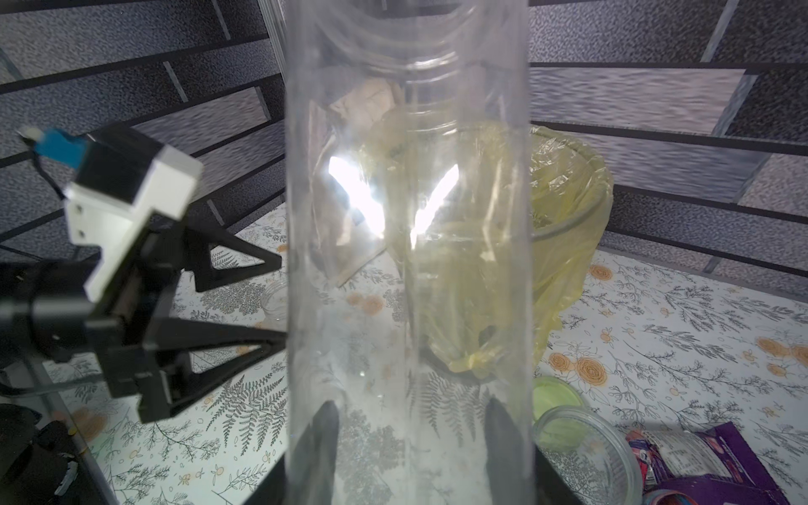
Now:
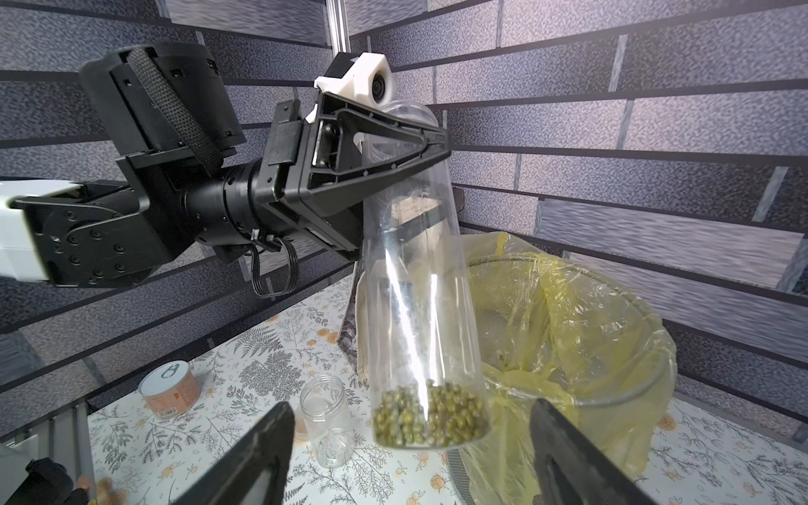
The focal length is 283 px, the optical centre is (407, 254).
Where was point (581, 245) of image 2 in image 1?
[537, 117]
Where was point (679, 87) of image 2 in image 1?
out of view
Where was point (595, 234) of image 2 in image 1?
[550, 102]
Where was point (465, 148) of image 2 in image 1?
[409, 13]
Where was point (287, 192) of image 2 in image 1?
moved
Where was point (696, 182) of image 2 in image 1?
[652, 23]
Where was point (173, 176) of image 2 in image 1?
moved
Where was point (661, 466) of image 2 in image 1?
[598, 308]
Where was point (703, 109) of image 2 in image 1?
out of view
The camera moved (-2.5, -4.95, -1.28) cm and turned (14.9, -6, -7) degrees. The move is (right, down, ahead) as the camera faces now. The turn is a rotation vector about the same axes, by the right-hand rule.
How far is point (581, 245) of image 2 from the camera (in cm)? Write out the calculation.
In image 1: (537, 117)
Lens distortion: small, but non-square pixels can throw off triangulation
Depth ≈ 58.1 cm
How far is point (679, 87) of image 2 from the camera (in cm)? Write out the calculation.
In image 1: out of view, so can't triangulate
Depth ≈ 42.1 cm
